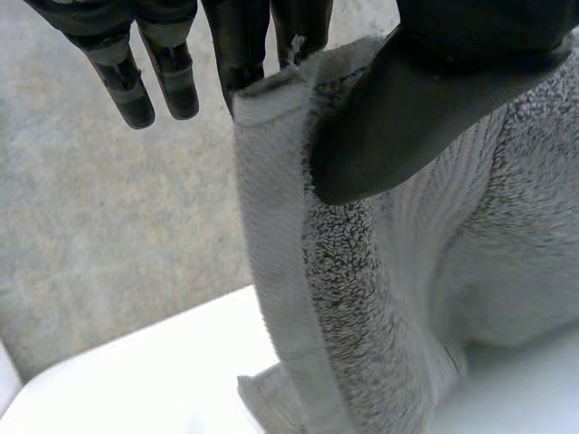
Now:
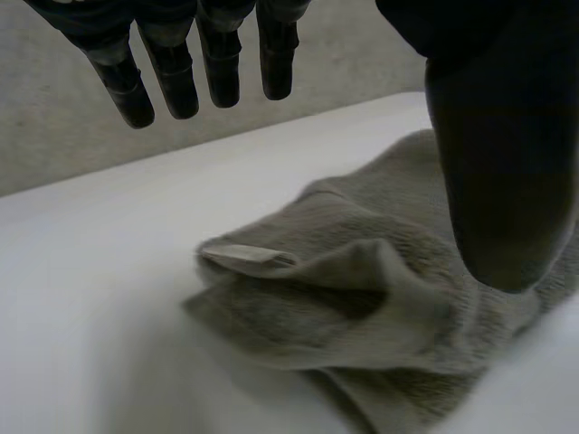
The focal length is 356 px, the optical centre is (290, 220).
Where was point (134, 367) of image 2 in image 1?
out of view
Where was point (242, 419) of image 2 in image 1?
out of view
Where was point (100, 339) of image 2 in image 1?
out of view
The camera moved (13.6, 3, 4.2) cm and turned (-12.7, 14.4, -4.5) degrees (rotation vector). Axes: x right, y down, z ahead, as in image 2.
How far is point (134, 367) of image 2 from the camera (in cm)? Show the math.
Same point in image 1: out of view, so can't triangulate
Depth by eye ≈ 20.7 cm
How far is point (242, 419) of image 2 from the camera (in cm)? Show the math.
Same point in image 1: out of view, so can't triangulate
Depth by eye ≈ 17.0 cm
